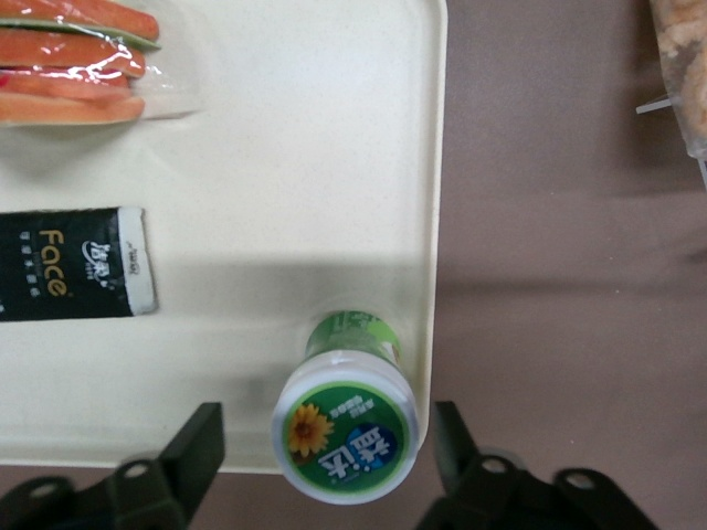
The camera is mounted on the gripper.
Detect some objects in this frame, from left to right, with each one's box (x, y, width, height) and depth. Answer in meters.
white tray: [0, 0, 446, 473], 0.219 m
plastic bag of carrots: [0, 0, 198, 126], 0.171 m
black tissue packet: [0, 206, 156, 116], 0.198 m

